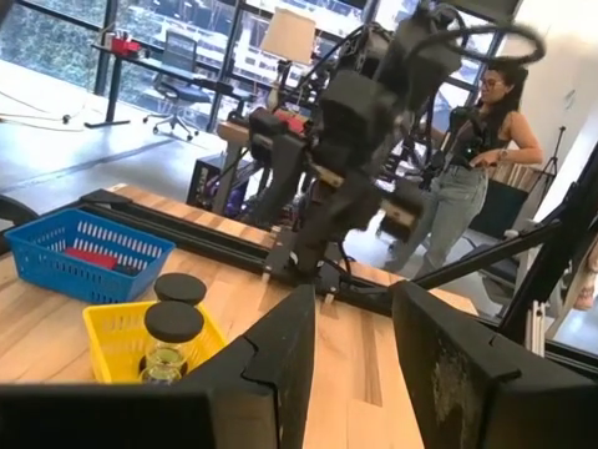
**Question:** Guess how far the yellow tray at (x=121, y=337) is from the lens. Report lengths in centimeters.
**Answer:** 38.7 cm or so.

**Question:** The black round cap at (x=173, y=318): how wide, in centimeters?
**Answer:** Somewhere near 4.5 cm.

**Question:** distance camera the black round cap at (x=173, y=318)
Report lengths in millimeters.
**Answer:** Close to 324 mm.

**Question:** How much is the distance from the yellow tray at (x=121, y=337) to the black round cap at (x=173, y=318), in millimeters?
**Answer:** Somewhere around 102 mm.

